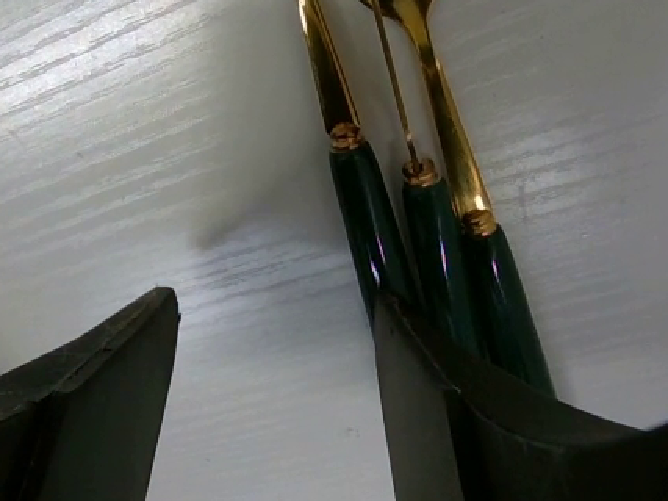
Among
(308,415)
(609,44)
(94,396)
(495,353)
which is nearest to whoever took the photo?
(94,396)

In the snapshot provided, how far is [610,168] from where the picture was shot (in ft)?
0.487

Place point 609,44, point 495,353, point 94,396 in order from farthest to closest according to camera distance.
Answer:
point 495,353 > point 609,44 > point 94,396

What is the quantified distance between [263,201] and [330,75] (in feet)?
0.119

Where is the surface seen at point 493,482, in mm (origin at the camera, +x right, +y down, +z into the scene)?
(16, 23, 62)

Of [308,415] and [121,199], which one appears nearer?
[121,199]

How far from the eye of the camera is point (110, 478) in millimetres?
99

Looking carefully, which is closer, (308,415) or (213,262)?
(213,262)

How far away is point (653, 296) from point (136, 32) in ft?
0.476

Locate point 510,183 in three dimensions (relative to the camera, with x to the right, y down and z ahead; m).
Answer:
(0.043, -0.016, 0.151)

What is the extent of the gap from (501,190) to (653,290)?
0.051m

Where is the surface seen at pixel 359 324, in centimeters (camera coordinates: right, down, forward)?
(0.7, 2.0, 17.0)

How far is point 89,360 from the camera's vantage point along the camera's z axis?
0.095 m

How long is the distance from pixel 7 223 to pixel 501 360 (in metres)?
0.132

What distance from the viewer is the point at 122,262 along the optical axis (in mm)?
162

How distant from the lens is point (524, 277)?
0.163m

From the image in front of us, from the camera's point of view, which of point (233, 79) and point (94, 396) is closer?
point (94, 396)

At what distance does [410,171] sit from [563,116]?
37 mm

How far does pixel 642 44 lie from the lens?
0.443ft

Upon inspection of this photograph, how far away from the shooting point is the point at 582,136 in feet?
0.475

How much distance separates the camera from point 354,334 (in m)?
0.172

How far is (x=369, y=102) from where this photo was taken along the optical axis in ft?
0.460

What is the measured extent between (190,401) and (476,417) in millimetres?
128
